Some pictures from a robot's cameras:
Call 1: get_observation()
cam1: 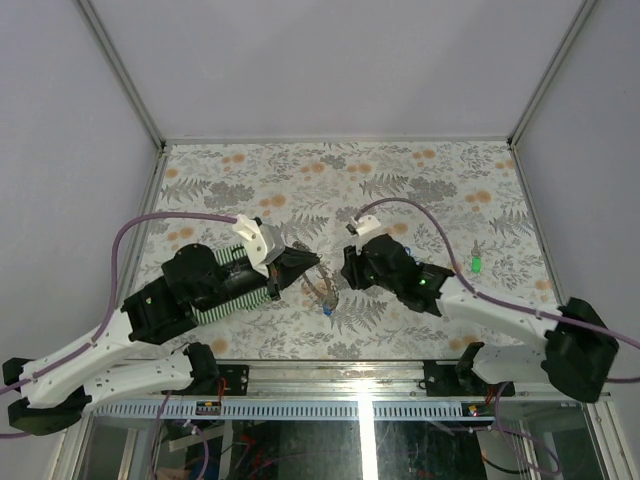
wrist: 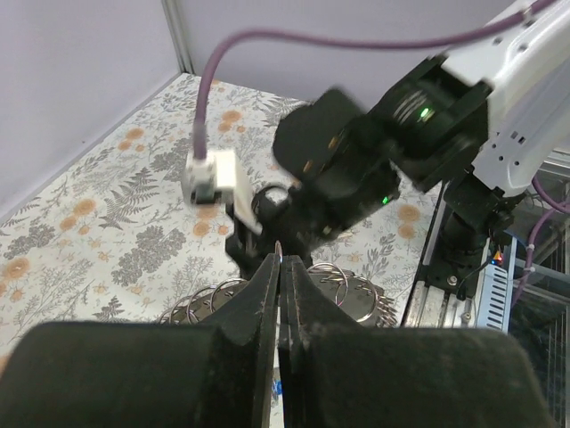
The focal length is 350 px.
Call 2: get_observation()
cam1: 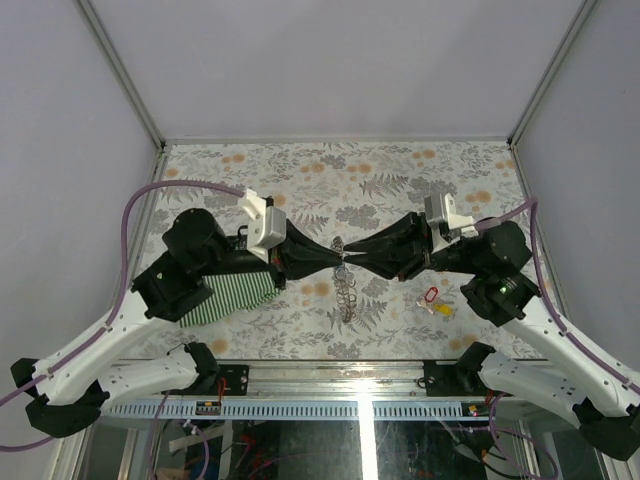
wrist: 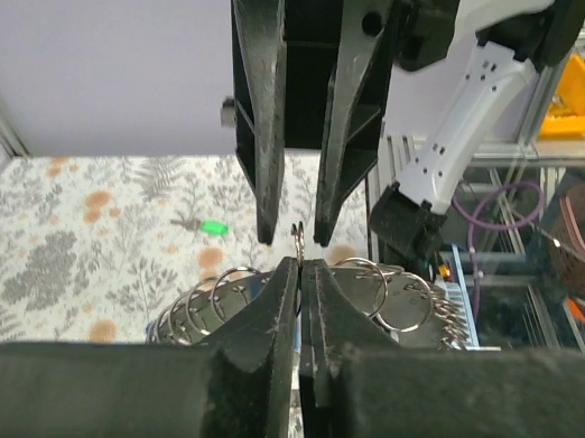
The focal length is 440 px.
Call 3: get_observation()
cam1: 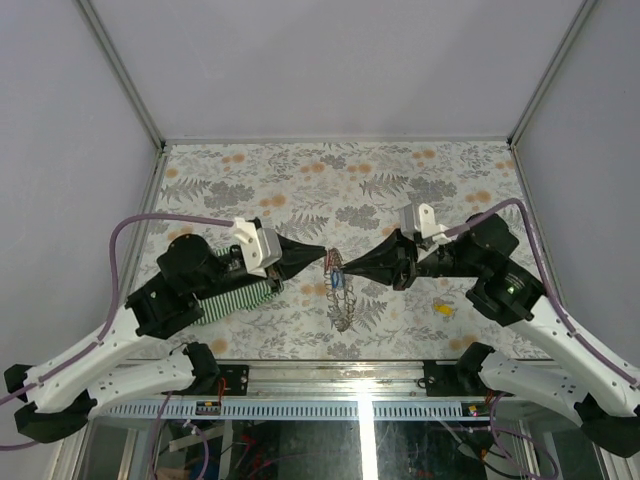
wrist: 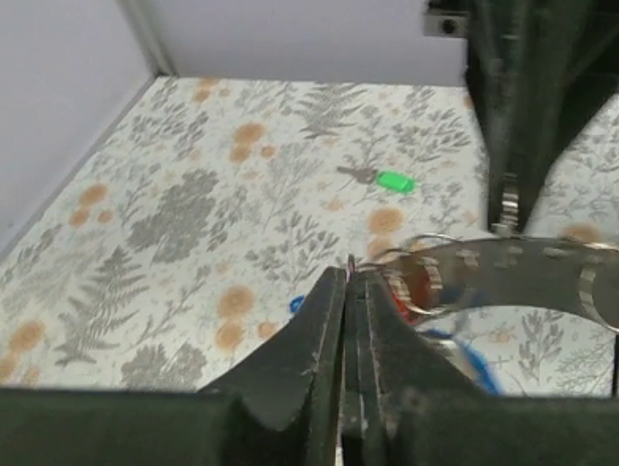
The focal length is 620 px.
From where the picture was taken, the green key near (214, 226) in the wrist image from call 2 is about 72 cm away.
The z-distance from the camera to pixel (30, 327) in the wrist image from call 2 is 62 cm.
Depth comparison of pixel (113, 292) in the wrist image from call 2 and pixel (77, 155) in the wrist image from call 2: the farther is pixel (77, 155) in the wrist image from call 2.
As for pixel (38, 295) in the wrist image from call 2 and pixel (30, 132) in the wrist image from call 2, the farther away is pixel (30, 132) in the wrist image from call 2.
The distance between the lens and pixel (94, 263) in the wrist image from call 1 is 57 cm.
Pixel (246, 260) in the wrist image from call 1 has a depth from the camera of 30 cm.
